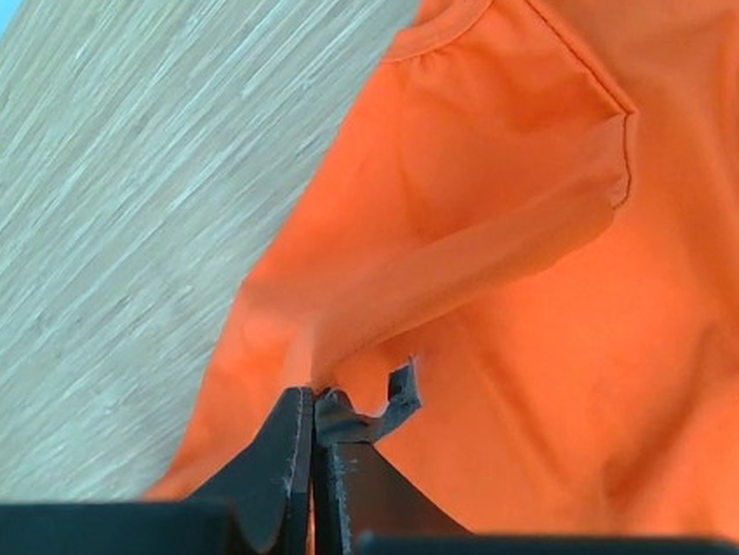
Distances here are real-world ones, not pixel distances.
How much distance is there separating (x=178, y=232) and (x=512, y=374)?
0.212 meters

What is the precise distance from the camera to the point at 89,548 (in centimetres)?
3.1

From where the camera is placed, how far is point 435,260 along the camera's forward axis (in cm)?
29.5

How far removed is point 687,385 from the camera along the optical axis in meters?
0.281

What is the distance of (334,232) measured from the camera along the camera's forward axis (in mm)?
344

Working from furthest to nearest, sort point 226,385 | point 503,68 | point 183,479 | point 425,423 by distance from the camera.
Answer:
point 183,479 → point 226,385 → point 425,423 → point 503,68

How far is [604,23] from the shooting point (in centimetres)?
27.5

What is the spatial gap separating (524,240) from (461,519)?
144 millimetres

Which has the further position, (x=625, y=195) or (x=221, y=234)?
(x=221, y=234)

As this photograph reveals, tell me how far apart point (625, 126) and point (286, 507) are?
237mm

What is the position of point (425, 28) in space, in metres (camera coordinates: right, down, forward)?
(0.024, -0.108, 0.306)

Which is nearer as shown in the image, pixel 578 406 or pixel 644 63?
pixel 644 63

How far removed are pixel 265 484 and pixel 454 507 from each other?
0.266 meters

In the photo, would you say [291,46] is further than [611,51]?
Yes

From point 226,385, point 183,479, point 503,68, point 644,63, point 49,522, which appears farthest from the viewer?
point 183,479

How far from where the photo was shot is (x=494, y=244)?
28.8cm

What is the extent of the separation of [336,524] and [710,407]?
0.242m

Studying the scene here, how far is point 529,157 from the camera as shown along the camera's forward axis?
29.7 centimetres

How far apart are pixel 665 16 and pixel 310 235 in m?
0.181

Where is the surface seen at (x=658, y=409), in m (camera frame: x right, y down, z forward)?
(0.120, 0.055, 0.287)

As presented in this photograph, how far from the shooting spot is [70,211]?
1.451ft

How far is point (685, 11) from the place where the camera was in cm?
26.5

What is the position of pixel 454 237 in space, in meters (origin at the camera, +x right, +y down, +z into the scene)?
(0.036, -0.017, 0.297)
